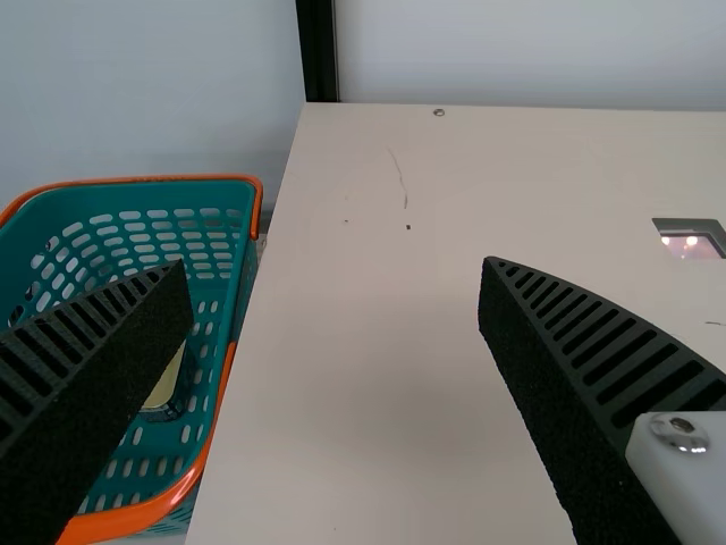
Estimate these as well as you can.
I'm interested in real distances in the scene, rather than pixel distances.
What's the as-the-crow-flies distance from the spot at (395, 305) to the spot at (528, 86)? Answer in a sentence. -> The estimated distance from the spot at (528, 86) to the spot at (395, 305) is 40.0cm.
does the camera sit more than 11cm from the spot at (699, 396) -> No
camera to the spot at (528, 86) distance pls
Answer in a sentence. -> From the lens, the spot at (528, 86) is about 58.0cm away.
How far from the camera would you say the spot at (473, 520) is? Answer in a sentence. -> The distance between the lens and the spot at (473, 520) is 25.3cm.
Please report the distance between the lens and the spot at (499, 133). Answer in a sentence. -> The range from the camera to the spot at (499, 133) is 51.1cm.
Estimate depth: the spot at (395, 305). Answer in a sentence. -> The spot at (395, 305) sits 35.3cm from the camera.
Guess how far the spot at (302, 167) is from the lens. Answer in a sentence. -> The camera depth at the spot at (302, 167) is 46.8cm.
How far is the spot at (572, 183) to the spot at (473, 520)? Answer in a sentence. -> A string stretched from the spot at (572, 183) to the spot at (473, 520) would measure 34.0cm.
